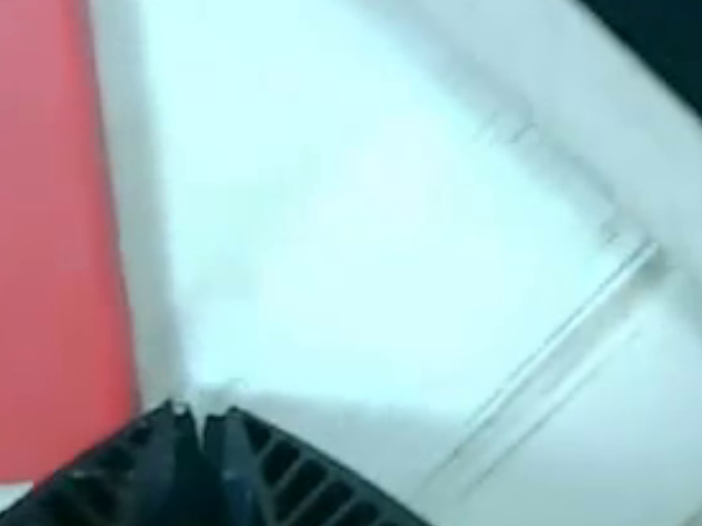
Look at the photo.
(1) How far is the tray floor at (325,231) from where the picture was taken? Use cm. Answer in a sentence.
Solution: The tray floor at (325,231) appears at a camera distance of 12.4 centimetres.
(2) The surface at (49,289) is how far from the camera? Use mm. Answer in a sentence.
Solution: The depth of the surface at (49,289) is 119 millimetres.
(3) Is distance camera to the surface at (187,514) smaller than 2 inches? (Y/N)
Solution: N.
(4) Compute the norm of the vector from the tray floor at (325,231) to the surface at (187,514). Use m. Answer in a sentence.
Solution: The actual distance between the tray floor at (325,231) and the surface at (187,514) is close to 0.033 metres.
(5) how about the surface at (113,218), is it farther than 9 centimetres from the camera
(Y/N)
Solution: Y.
